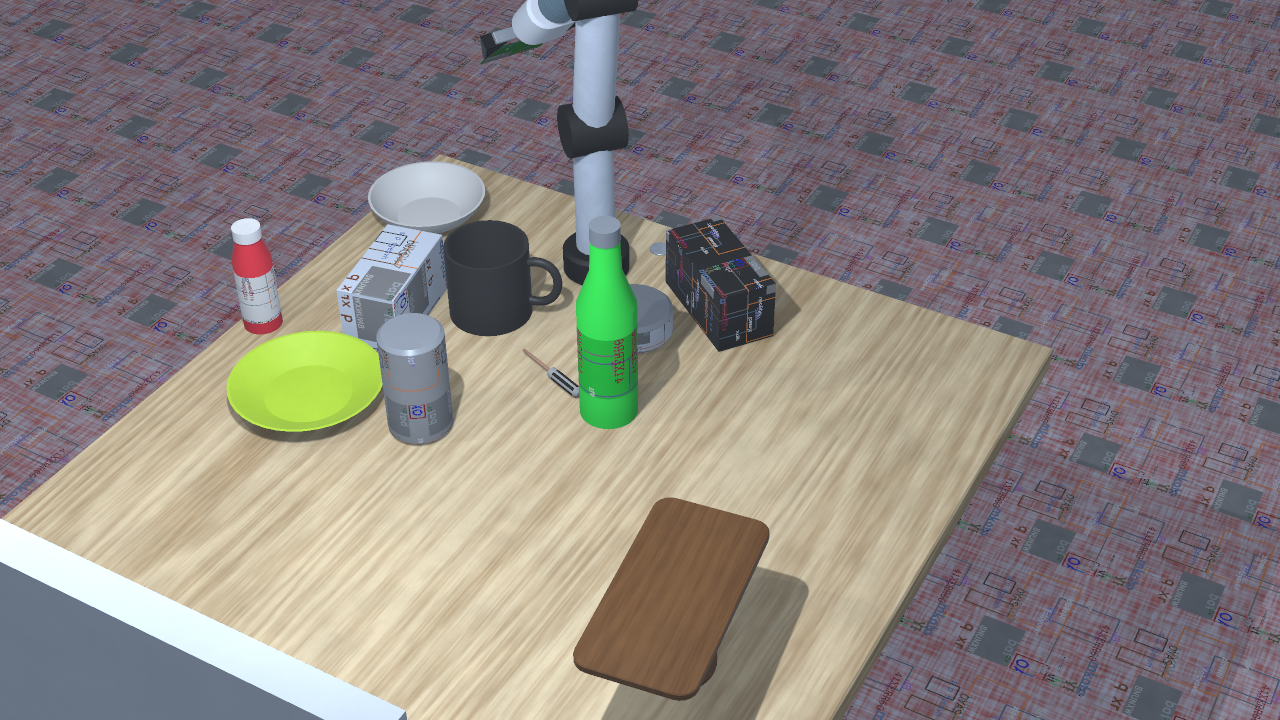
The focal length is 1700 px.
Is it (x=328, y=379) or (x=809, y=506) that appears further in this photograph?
(x=328, y=379)

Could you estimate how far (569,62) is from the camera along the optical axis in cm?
360.8

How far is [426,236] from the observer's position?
1859 mm

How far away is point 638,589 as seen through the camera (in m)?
1.43

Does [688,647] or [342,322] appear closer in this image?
[688,647]

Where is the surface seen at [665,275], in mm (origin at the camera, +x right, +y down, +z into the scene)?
(29, -96, 1926)

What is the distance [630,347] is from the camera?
1672mm

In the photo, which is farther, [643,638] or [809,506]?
[809,506]

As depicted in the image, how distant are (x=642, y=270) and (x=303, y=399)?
0.42 meters

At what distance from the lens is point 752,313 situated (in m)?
1.81

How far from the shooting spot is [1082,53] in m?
3.62

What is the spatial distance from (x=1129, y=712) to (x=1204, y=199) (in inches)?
50.25

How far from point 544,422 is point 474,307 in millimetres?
168

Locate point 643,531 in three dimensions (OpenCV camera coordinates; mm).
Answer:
(3, 150, 1486)

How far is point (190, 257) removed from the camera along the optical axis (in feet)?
10.08

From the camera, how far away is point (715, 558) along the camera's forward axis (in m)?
1.46

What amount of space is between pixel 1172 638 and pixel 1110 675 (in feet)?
0.39
